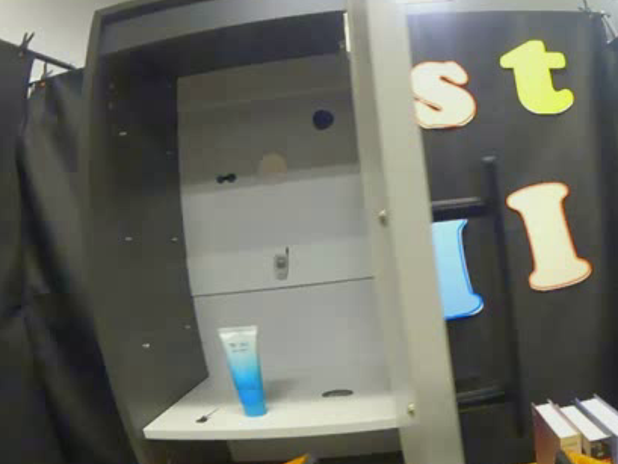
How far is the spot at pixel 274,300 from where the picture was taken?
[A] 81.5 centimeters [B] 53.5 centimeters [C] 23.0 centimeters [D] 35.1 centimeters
[A] 81.5 centimeters

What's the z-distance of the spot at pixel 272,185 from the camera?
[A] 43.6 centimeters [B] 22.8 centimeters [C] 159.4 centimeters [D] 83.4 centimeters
[D] 83.4 centimeters

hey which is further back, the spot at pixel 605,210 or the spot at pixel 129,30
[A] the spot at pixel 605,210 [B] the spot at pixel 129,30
[A] the spot at pixel 605,210

